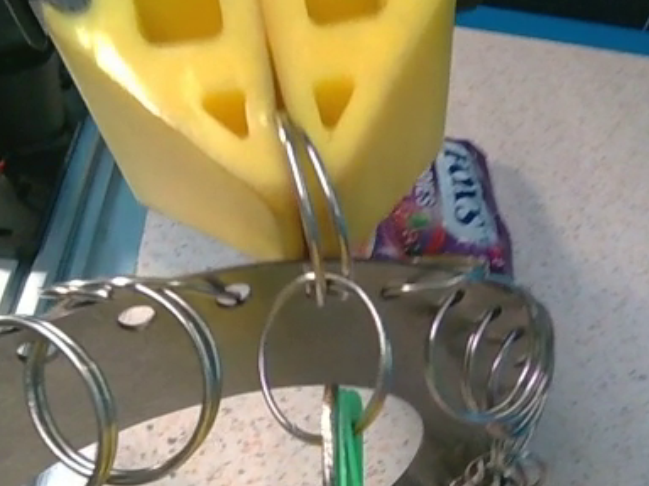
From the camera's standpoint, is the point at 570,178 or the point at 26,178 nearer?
the point at 26,178

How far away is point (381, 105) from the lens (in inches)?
3.04

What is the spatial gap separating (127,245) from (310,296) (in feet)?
1.089

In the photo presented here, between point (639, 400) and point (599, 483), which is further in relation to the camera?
point (639, 400)

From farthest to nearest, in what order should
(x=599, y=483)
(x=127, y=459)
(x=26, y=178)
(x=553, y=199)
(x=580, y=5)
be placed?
(x=580, y=5)
(x=553, y=199)
(x=26, y=178)
(x=599, y=483)
(x=127, y=459)

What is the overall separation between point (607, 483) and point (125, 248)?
0.296 m

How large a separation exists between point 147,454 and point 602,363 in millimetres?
260

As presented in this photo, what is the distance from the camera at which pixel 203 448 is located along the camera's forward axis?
0.307m

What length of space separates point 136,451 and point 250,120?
26.2 centimetres

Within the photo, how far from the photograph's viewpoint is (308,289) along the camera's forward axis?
83 mm

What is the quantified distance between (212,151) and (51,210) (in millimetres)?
354

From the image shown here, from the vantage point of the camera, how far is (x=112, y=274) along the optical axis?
0.390 m

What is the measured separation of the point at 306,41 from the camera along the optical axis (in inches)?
3.09

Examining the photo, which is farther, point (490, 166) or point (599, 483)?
point (490, 166)

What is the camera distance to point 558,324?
39.7 centimetres

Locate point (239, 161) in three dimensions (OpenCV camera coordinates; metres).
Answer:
(-0.009, -0.009, 0.075)

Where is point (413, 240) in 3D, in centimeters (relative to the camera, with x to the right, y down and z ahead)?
(5.3, -0.1, 39.7)

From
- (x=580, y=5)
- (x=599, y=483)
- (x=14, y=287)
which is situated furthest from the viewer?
(x=580, y=5)

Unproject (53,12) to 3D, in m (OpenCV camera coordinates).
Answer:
(-0.032, -0.027, 0.080)

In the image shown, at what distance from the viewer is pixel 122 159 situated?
9.1 centimetres

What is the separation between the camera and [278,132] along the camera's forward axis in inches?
2.97

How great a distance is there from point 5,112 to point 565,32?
0.557 m

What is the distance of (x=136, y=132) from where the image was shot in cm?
8.3
